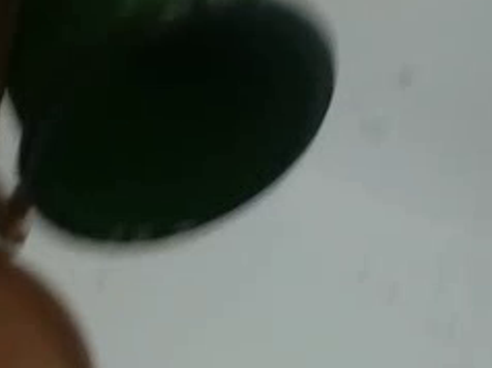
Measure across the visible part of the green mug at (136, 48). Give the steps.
True span ≈ 8.3 cm
Edge pixels: (13, 48), (329, 48)
Span in the image = 329 - 13 = 316 px
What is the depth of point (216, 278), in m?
0.596
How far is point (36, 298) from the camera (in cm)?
56.7
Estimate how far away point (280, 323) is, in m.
0.590
